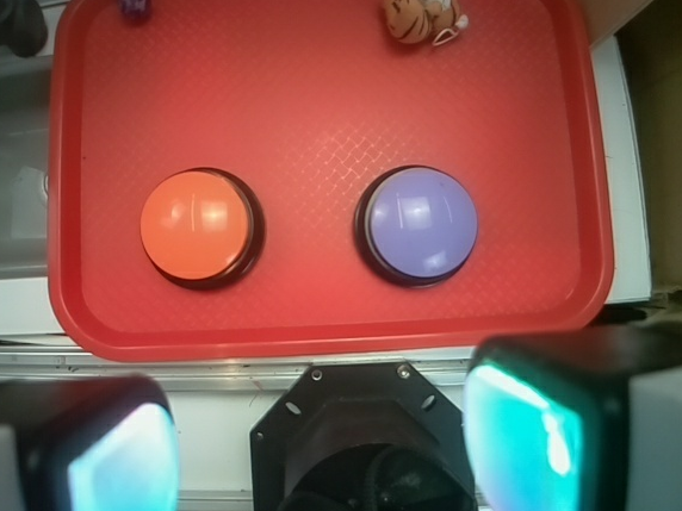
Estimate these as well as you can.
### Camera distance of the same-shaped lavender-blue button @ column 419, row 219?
Roughly 26.6 cm.

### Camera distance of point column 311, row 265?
Roughly 28.9 cm.

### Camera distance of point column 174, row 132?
Roughly 28.8 cm.

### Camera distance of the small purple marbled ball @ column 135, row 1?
Roughly 28.4 cm.

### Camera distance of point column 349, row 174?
Roughly 29.4 cm.

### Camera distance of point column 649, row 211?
Roughly 31.2 cm.

